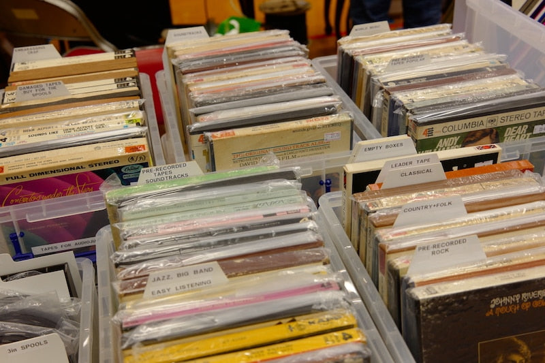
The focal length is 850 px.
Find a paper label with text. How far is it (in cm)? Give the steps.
Location: (184, 279)
Edges: (145, 287), (224, 273)
Apparent span = sqrt((224 - 145)^2 + (287 - 273)^2) = 80 px
Actual span ≈ 7.2 cm
Depth = focal length * actual span / apparent span = 850 * 7.2 / 80 = 76.5 cm
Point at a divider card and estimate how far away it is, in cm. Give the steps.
Location: (446, 254)
Edges: (411, 263), (481, 246)
Apparent span = sqrt((481 - 411)^2 + (263 - 246)^2) = 72 px
Actual span ≈ 6.6 cm
Depth = focal length * actual span / apparent span = 850 * 6.6 / 72 = 77.9 cm
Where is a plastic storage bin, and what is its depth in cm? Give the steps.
Location: (362, 278)
Edges: (322, 196), (404, 362)
Apparent span = sqrt((404 - 322)^2 + (362 - 196)^2) = 185 px
Actual span ≈ 18.5 cm
Depth = focal length * actual span / apparent span = 850 * 18.5 / 185 = 85.0 cm
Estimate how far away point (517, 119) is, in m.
1.029
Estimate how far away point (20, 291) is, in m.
0.920
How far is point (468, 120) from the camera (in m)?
1.017
